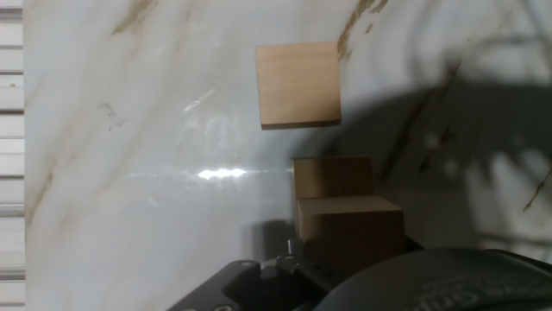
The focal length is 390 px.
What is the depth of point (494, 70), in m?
0.29
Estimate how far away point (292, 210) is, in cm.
28.5
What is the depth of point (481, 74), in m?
0.29
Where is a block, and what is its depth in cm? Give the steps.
Location: (297, 67)
Endpoints: (296, 44), (301, 126)
Apparent span = sqrt((301 - 296)^2 + (126 - 44)^2) = 82 px
Actual span: about 5.0 cm
Depth = focal length * actual span / apparent span = 390 * 5.0 / 82 = 23.8 cm
